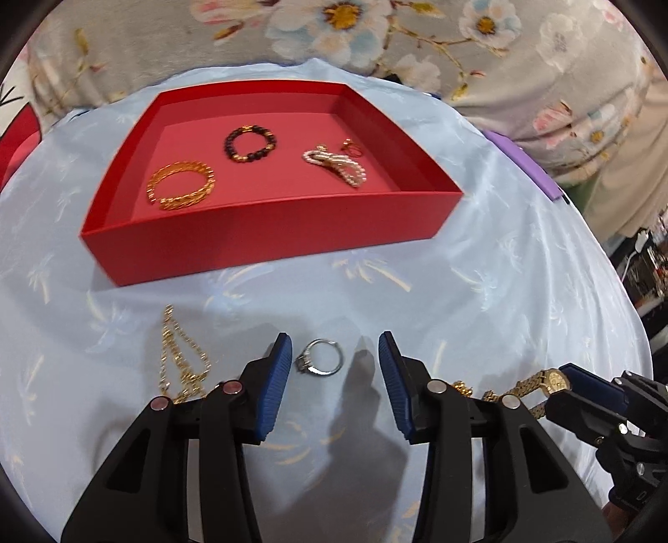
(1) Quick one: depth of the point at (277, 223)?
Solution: 129 millimetres.
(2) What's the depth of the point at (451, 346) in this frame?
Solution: 146 millimetres.
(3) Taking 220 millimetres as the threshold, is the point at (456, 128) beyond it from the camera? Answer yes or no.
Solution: Yes.
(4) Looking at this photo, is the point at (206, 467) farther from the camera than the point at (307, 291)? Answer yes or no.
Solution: No.
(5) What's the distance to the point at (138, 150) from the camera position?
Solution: 158 millimetres.
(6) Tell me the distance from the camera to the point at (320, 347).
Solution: 131 millimetres.
